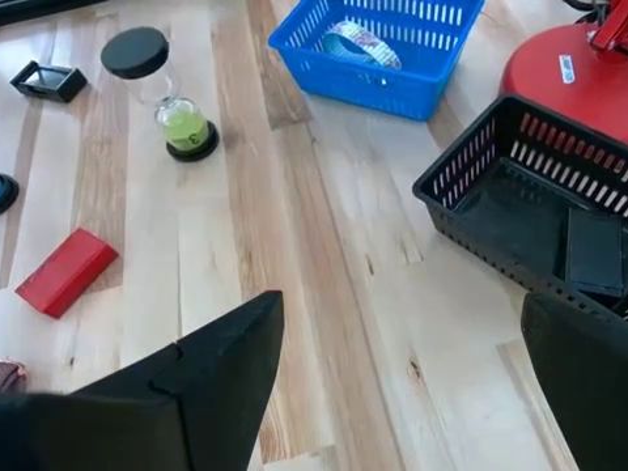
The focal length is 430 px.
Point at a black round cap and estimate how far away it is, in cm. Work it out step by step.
Location: (135, 52)
Edges: (106, 68), (165, 39)
Apparent size = sqrt((165 - 106)^2 + (68 - 39)^2) = 66 px
True size ≈ 4.4 cm
Depth = focal length * true size / apparent size = 430 * 4.4 / 66 = 28.7 cm
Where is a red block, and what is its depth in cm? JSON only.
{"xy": [54, 287], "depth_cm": 30.0}
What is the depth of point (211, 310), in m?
0.297
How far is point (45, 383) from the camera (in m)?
0.282
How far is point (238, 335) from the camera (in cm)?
7.9
